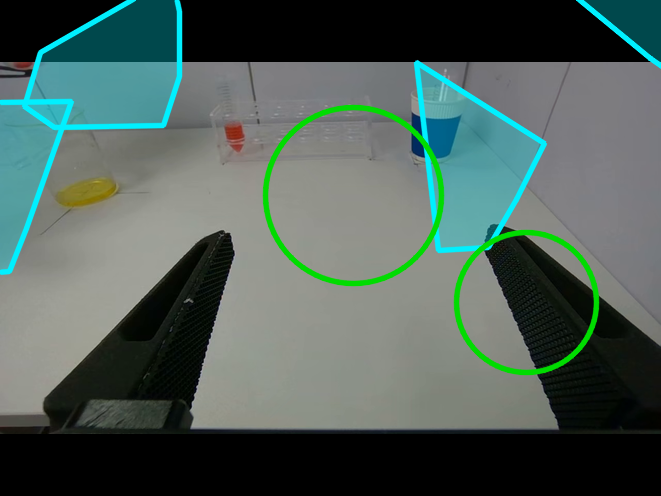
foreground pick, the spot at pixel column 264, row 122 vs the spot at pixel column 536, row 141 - the spot at pixel column 536, row 141
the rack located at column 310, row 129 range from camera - 23.4 inches
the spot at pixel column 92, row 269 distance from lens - 13.0 inches
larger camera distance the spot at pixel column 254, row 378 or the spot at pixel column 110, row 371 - the spot at pixel column 254, row 378
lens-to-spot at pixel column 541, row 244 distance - 13.6 inches
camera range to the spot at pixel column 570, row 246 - 13.4 inches
